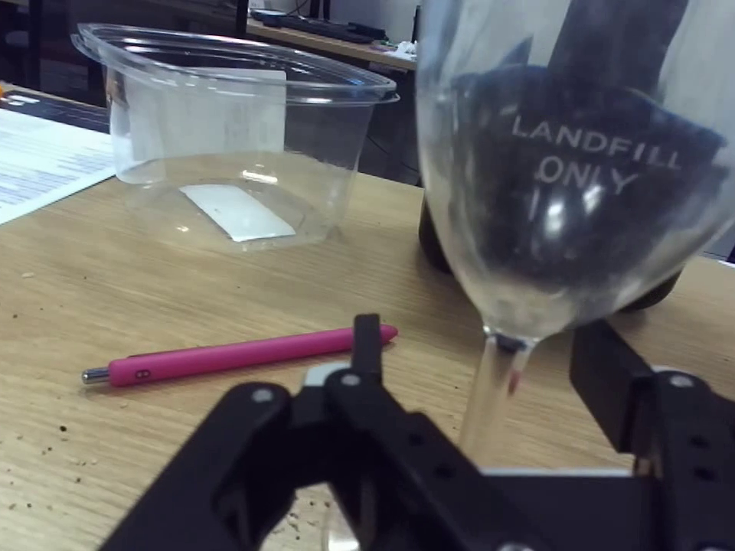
Q: What's the z-distance of the pink pen at (243, 355) from the camera? Reply in plain English.
A: The pink pen at (243, 355) sits about 254 mm away.
Q: How much farther than the spot at pixel (709, 516) is the spot at pixel (65, 47) from the camera? Reply in plain English.
A: Around 1442 mm, I think.
Q: Please tell me whether the spot at pixel (240, 142) or the spot at pixel (396, 461) is farther from the camera. Reply in plain English.
A: The spot at pixel (240, 142) is the farther one.
Q: What's the distance from my viewpoint to the spot at pixel (151, 102)? Reply in plain English.
A: It's roughly 308 mm from the lens.
Q: Length of the straight line joining the pink pen at (243, 355) and the spot at pixel (100, 464)? Reply in plain English.
A: Straight line: 73 mm.
Q: How far from the camera would you say the spot at pixel (40, 87) is? Reply in plain English.
A: 1566 mm, roughly.
Q: Can you tell how far the spot at pixel (100, 464) is from the camera? Reply in plain English.
A: The spot at pixel (100, 464) sits about 199 mm away.
Q: Distance between the spot at pixel (240, 142) and the spot at pixel (709, 516) please
Reply in plain English.
A: Looks like 302 mm.
